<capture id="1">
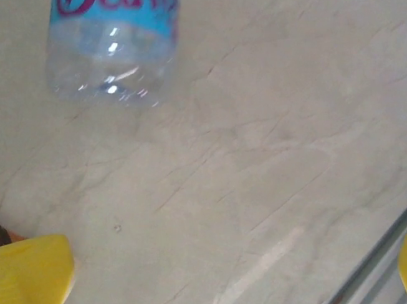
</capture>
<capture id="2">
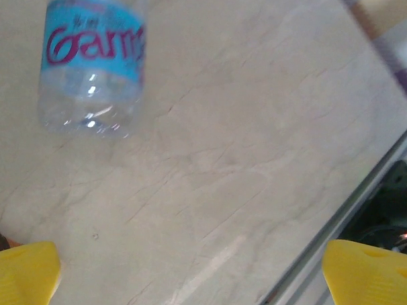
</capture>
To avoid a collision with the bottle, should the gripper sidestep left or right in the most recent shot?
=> right
